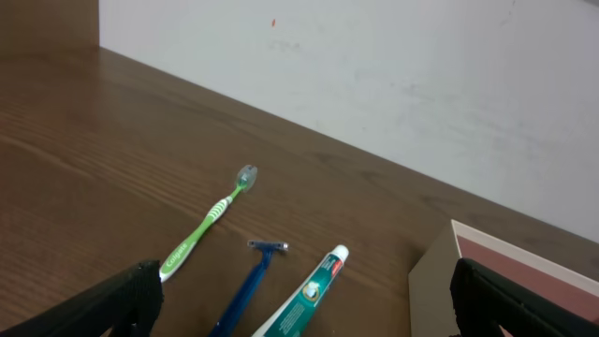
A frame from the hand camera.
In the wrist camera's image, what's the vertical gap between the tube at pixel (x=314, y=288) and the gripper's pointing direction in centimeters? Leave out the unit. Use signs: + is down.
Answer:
+15.1
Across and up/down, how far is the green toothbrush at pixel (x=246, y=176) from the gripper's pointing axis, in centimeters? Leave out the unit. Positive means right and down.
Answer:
(-7.1, +11.0)
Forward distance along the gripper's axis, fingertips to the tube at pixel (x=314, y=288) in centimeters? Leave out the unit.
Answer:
13.3
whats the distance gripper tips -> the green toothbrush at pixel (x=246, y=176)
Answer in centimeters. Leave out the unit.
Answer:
30.8
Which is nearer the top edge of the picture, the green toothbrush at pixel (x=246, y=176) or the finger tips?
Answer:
the green toothbrush at pixel (x=246, y=176)
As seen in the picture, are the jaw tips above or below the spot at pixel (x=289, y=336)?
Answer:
above
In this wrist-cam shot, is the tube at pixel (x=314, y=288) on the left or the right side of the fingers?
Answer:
right
